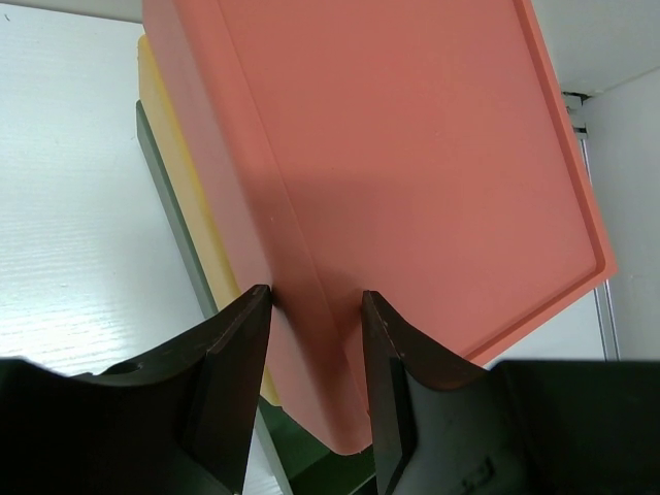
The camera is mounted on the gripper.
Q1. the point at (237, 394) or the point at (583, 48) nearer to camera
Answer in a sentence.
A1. For the point at (237, 394) versus the point at (583, 48), closer to the camera is the point at (237, 394).

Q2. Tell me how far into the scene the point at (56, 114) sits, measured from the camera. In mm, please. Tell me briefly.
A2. The point at (56, 114) is at a depth of 302 mm.

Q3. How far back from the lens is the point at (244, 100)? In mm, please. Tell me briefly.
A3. The scene depth at the point at (244, 100) is 135 mm.

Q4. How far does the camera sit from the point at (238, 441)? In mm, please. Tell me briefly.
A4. The point at (238, 441) sits 103 mm from the camera.

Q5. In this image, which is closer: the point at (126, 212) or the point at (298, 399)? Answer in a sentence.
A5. Of the point at (298, 399) and the point at (126, 212), the one nearer the lens is the point at (298, 399).

